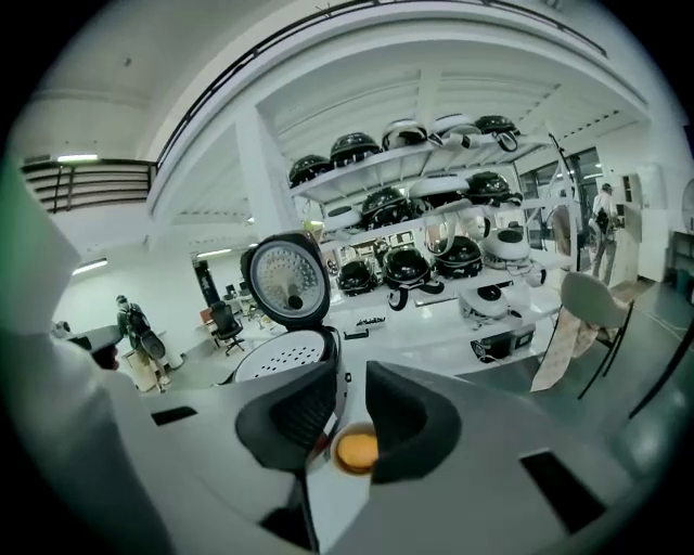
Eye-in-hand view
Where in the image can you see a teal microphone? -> I don't see a teal microphone.
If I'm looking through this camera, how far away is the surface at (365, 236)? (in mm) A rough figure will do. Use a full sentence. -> The surface at (365, 236) is at a depth of 966 mm.
